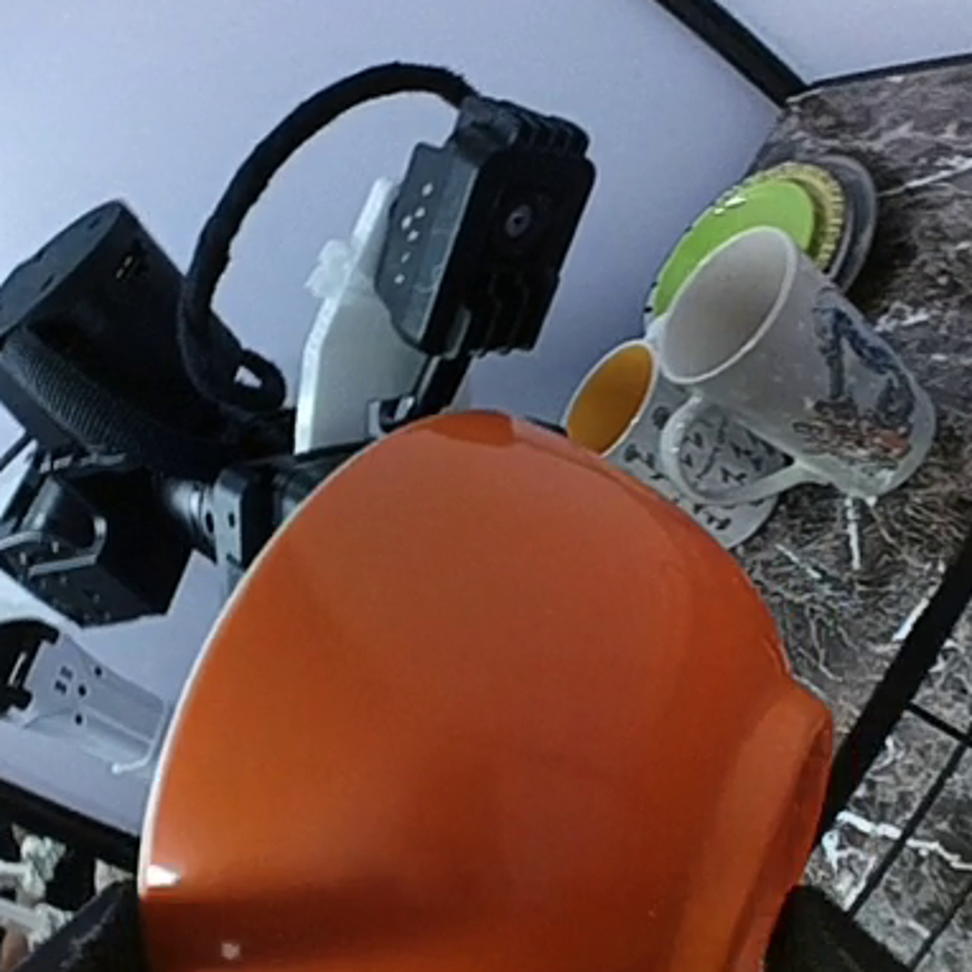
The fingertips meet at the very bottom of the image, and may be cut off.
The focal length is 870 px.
fingertips → the orange bowl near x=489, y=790 - 3 centimeters
end effector advance needed to reach the cup near x=759, y=337 - 30 centimeters
the cup near x=759, y=337 side-to-side offset from the jaws - 13 centimeters right
